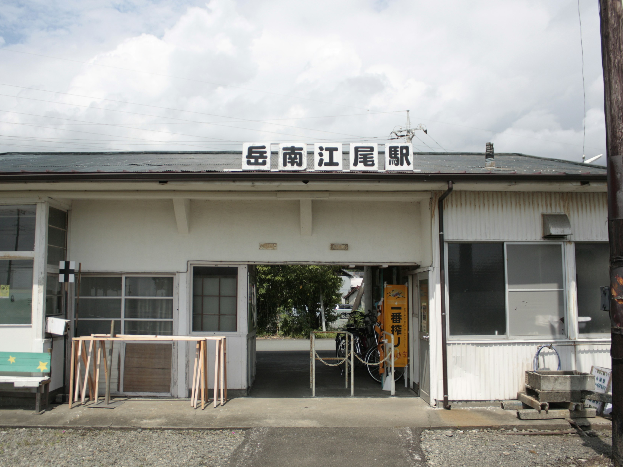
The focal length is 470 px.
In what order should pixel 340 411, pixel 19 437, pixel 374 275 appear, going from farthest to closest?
pixel 374 275 > pixel 340 411 > pixel 19 437

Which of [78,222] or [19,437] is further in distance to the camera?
[78,222]

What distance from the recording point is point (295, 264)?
7.89 metres

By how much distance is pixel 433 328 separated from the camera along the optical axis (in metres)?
7.35

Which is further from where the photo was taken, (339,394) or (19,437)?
(339,394)

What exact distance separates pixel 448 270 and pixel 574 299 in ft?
6.83

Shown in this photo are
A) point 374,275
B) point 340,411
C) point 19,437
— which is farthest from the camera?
point 374,275

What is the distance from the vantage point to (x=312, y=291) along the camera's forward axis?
20.0m

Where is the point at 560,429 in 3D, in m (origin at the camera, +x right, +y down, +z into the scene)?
(3.34, 2.63, 6.33)

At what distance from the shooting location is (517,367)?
7377 mm

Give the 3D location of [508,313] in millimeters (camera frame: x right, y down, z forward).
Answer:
(3143, 1273, 7494)

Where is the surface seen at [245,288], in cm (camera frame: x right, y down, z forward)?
(-116, 95, 809)

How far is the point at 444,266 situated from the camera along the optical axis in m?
7.45

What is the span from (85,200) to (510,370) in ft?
24.9

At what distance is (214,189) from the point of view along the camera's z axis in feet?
24.0

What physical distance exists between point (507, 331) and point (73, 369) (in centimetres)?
692

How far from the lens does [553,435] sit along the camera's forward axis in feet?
20.3

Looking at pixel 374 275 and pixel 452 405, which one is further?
pixel 374 275

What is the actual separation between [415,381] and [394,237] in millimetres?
2703

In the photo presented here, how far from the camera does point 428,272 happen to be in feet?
24.6

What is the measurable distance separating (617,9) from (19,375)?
31.3 ft

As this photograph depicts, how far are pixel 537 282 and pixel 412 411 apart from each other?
2.89 m

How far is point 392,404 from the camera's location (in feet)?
24.8
